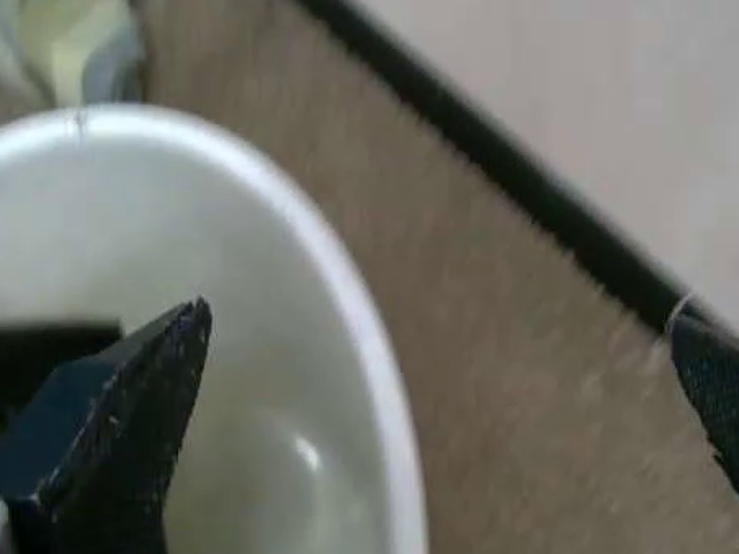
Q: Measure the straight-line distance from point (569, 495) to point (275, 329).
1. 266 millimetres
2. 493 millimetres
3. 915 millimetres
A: 1
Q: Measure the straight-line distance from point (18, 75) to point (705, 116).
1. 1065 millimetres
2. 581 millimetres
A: 2
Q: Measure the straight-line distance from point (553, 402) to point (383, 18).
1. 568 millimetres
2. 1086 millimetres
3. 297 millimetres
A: 3
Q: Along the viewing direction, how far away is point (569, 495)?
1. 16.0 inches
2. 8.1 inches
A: 1
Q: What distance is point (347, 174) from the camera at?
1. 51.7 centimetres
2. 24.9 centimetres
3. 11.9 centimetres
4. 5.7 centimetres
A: 1
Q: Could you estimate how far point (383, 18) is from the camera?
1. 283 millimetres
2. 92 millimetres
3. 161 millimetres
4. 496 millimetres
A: 4
